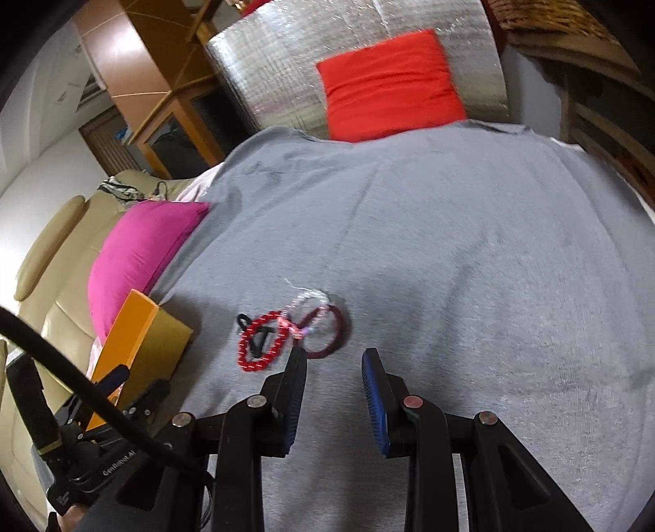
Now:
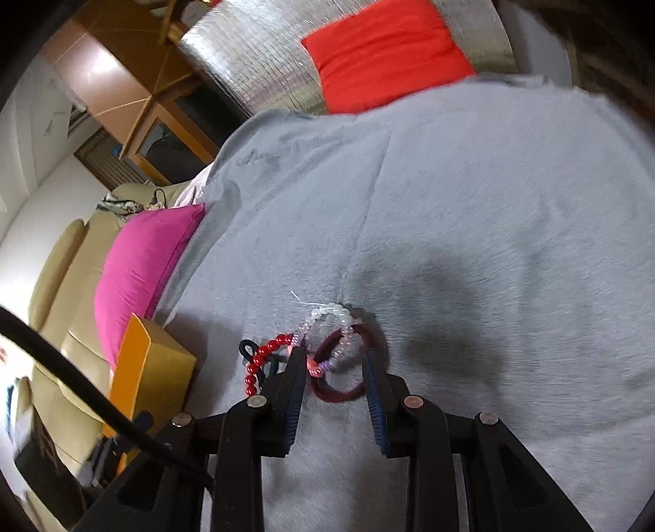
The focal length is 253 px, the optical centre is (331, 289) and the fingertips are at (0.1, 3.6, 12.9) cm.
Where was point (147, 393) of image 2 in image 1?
[147, 355]
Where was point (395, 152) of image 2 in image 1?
[379, 183]
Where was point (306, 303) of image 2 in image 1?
[295, 289]
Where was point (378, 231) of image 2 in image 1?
[355, 243]
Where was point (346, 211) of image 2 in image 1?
[332, 226]
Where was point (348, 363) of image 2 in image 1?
[322, 332]
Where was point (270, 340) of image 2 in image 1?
[263, 315]
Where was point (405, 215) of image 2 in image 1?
[377, 233]
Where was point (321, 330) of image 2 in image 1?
[304, 309]
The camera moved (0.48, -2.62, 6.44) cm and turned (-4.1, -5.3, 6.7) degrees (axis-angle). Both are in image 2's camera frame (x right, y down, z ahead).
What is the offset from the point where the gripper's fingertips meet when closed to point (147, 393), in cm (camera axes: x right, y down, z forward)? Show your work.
In image 1: (147, 355)
Lens distortion: too large to triangulate
Estimated depth ~ 20.0 cm
Right of the camera ~ -19.6 cm
Down from the camera ~ 11.2 cm
From the fingertips = (right, down, depth) - fingertips = (-19.6, 11.2, 20.0) - (0.1, 3.6, 12.9) = (-19.7, 7.6, 7.1) cm
Would closing now pinch that exact spot? no
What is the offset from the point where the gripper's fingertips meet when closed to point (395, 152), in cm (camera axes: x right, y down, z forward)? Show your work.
In image 1: (379, 183)
Lens distortion: too large to triangulate
Estimated depth ~ 26.4 cm
Right of the camera ~ 7.6 cm
Down from the camera ~ -16.3 cm
From the fingertips = (right, down, depth) - fingertips = (7.6, -16.3, 26.4) - (0.1, 3.6, 12.9) = (7.5, -19.9, 13.5) cm
Would closing now pinch that exact spot? no
